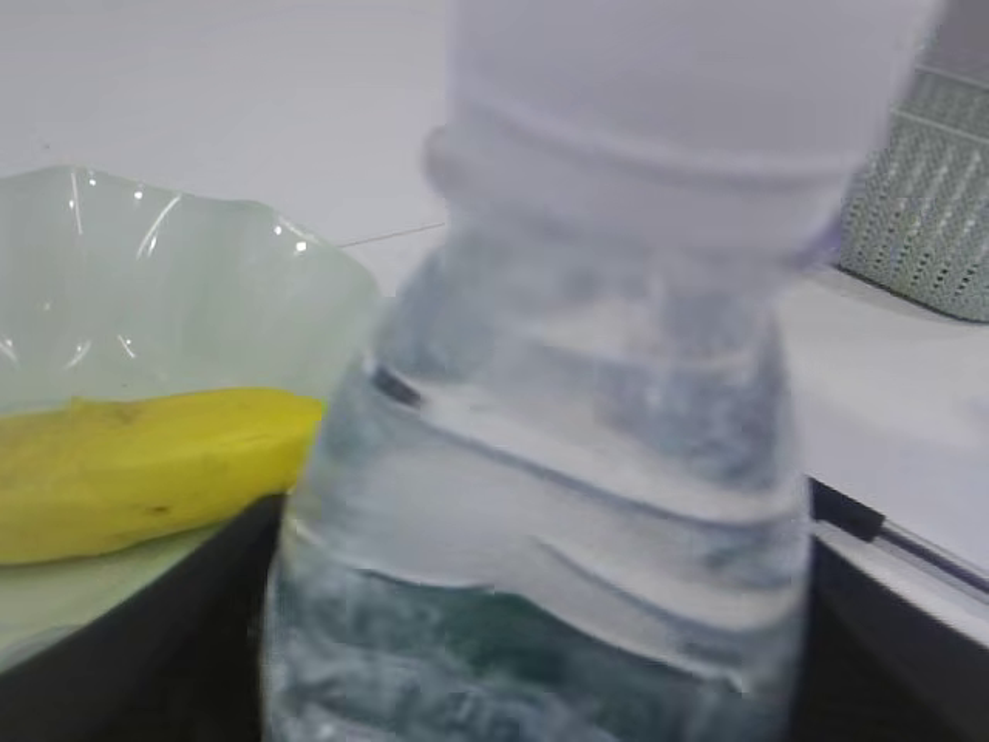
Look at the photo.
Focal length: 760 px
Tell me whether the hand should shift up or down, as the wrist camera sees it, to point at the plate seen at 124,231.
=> Up
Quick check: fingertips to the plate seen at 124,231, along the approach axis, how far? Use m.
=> 0.171m
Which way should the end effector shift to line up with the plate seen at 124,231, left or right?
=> Left
